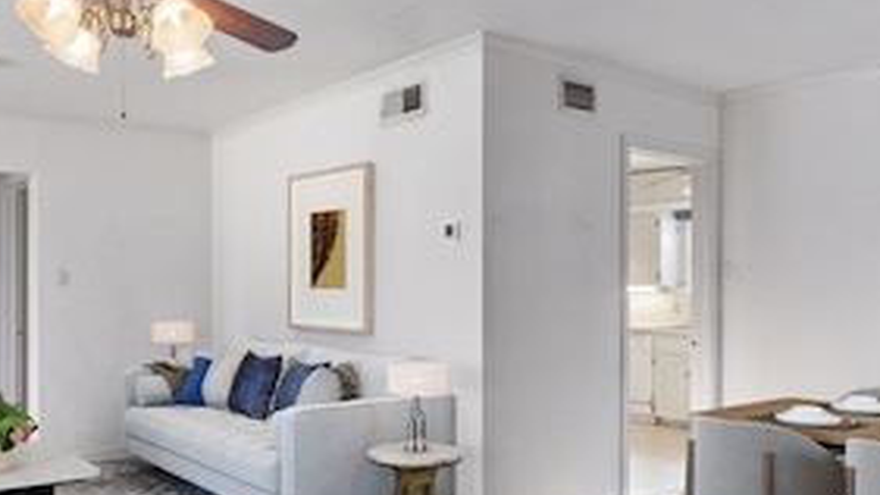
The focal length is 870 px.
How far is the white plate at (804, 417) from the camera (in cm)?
364.8
